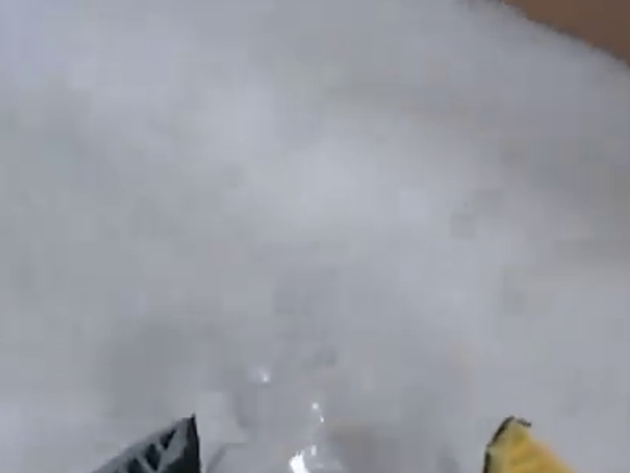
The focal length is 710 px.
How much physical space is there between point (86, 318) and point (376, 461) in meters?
0.064

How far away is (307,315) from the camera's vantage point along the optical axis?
13.6cm

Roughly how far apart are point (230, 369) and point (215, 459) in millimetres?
18

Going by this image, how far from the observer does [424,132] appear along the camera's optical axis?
136 mm

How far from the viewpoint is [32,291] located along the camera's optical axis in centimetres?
12.4

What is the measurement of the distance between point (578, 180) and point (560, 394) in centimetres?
4.4

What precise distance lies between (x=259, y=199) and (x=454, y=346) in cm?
4.9

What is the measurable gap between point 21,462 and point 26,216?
1.85 inches

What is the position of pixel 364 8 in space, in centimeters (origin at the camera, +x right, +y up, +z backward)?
(0.8, 4.0, -13.0)

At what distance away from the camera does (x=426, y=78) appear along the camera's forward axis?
13.4 cm

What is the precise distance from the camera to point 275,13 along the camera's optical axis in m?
0.127

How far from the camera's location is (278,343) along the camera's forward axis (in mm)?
136

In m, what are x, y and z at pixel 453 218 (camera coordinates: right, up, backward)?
(0.026, 0.003, -0.139)

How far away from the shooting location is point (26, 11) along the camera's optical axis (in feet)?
0.385

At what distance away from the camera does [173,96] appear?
0.408 feet

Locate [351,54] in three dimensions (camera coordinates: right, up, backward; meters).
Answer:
(0.006, 0.032, -0.131)

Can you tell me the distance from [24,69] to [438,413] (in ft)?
0.330

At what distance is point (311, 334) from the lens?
137mm
